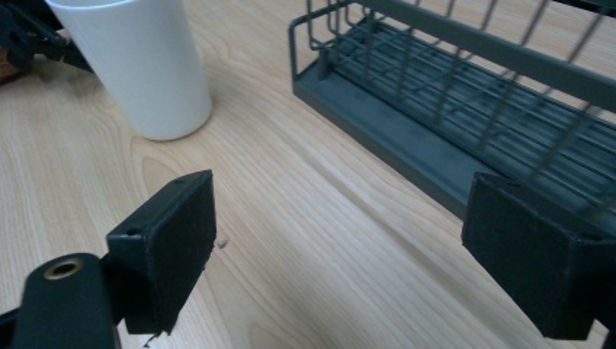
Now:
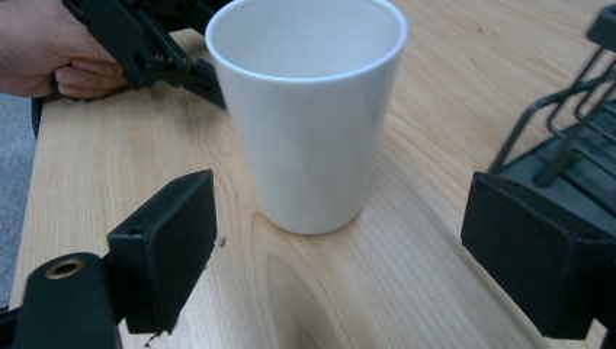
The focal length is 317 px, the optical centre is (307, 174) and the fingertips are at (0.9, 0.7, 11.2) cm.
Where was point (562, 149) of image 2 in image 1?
[332, 57]
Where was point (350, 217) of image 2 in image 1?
[202, 122]
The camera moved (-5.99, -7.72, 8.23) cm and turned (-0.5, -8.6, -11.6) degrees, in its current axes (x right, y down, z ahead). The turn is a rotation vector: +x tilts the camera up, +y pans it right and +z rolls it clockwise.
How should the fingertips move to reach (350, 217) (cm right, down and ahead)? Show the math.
In image 1: (202, 122)
Lens distortion: small
Without the rotation = (202, 122) rotated by (0.5, 8.6, 11.6) degrees = (264, 106)
Parallax in y = 106 − 217 = -111 px
Pixels from centre = 106 − 174 = -68 px
Depth = (focal length × move down − pixels from centre × move ahead) / parallax = (317 × (-7.72) − (-68) × 8.23) / (-111) = (-2447.24 − (-559.64)) / (-111) = -1887.6 / (-111) = 17.0 cm
Right of the camera = (x − centre x) × depth / focal length = (350 − 307) × 17.0 / 317 = 2.3 cm
Down from the camera = (y − centre y) × depth / focal length = (217 − 174) × 17.0 / 317 = 2.3 cm
From the fingertips = (right, down, depth) − fingertips = (2.3, 2.3, 17.0) − (0.9, 0.7, 11.2) = (1.4, 1.6, 5.8) cm
Between the fingers? no
